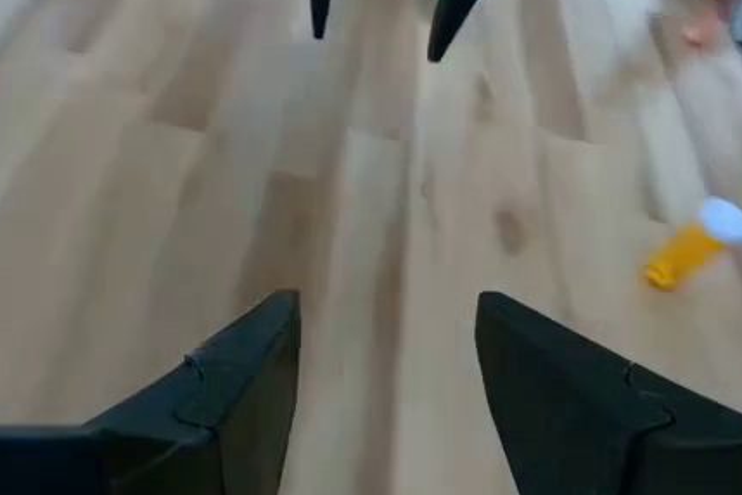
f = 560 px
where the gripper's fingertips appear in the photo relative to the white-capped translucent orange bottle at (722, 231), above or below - Below.
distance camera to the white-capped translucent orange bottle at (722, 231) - 29.6 cm.
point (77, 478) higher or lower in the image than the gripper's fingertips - Lower.
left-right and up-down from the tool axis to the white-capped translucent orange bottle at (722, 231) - 18.9 cm right, 5.1 cm down.
